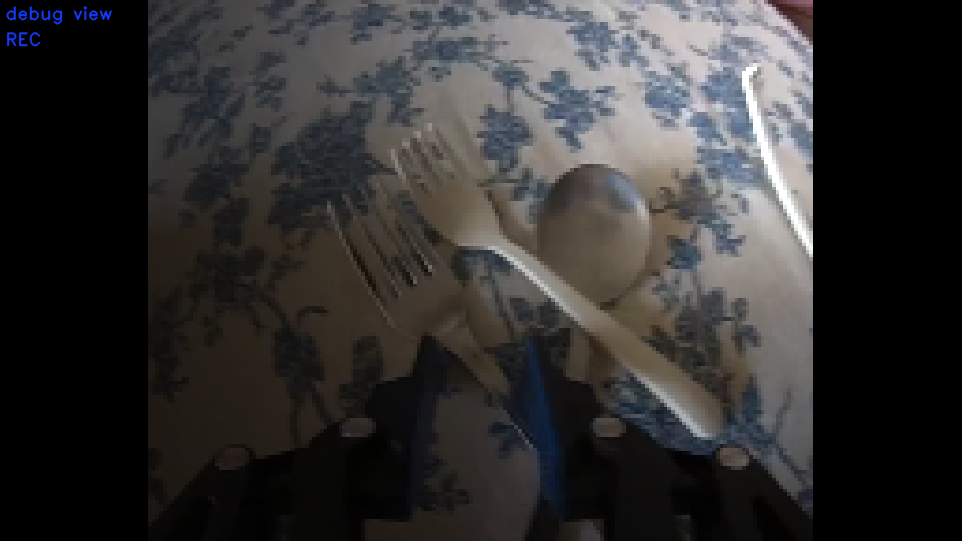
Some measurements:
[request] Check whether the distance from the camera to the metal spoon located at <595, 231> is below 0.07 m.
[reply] No.
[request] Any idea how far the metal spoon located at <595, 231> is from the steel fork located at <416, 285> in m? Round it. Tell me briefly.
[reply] The distance is about 0.06 m.
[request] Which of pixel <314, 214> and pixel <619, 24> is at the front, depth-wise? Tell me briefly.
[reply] Pixel <314, 214> is in front.
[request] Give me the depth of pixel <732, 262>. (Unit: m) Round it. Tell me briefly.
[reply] Maybe 0.15 m.
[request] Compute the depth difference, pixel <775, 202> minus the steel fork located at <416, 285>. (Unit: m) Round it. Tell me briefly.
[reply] The gap is 0.03 m.
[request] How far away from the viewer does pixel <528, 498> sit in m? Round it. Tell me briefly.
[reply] 0.11 m, roughly.
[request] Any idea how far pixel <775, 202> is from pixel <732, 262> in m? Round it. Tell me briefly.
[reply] Looks like 0.05 m.
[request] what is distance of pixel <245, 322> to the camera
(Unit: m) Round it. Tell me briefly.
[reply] It's roughly 0.13 m from the lens.
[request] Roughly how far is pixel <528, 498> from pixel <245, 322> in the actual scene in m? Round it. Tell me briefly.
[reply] About 0.11 m, straight-line.
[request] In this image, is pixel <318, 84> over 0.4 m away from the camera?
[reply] No.
